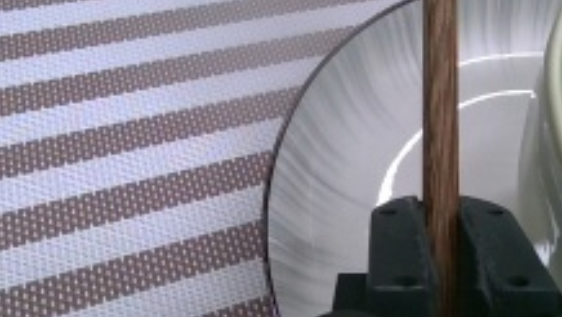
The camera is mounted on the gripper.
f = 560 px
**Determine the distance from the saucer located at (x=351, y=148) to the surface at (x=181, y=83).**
6.6 centimetres.

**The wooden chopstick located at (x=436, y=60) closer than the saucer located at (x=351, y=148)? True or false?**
True.

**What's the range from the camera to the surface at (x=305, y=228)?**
13.8 centimetres.

